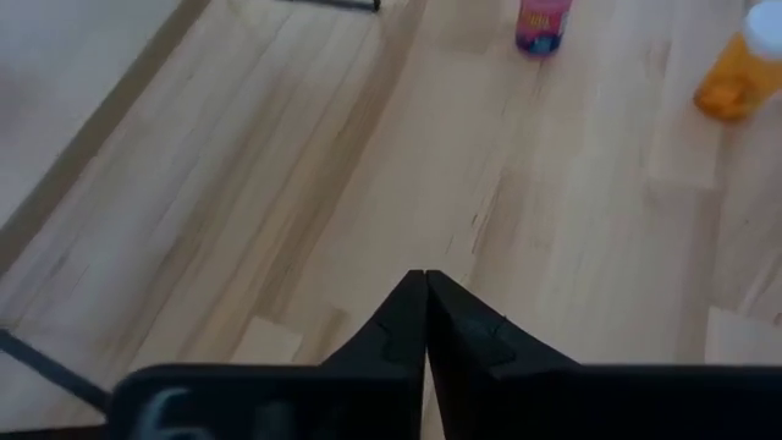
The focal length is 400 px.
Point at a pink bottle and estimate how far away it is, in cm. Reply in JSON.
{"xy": [541, 22], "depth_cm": 30.2}
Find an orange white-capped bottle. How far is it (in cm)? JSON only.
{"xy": [742, 81], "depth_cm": 25.5}
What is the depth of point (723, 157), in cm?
27.0
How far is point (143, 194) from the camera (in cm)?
34.0
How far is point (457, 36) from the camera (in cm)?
35.5
